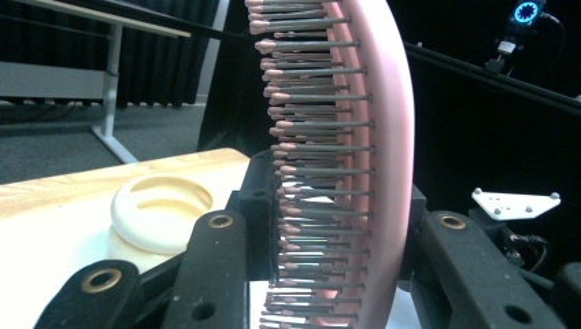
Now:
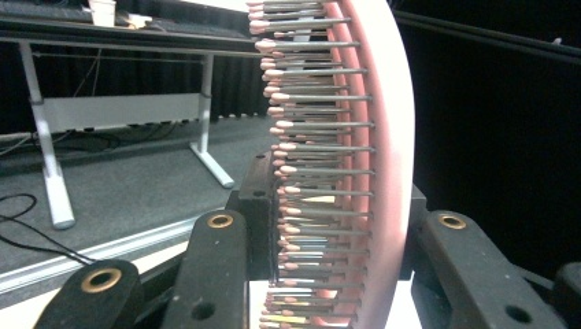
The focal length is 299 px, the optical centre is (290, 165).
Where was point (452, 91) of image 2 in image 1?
hidden
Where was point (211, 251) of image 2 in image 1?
on the gripper
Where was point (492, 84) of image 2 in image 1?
hidden
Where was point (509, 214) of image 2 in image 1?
hidden
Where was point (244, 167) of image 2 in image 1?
[155, 154]
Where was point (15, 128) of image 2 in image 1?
out of view
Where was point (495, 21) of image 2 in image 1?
hidden
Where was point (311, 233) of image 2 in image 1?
moved
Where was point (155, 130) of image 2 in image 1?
[46, 111]
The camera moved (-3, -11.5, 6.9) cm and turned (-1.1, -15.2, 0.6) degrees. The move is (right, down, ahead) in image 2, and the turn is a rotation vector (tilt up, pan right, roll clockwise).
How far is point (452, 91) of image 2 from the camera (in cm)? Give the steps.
Match in image 1: hidden, so can't triangulate
Depth ~ 106.1 cm
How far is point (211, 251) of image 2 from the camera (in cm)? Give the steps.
Match in image 1: it moves with the camera, so can't triangulate
Depth ~ 6.4 cm
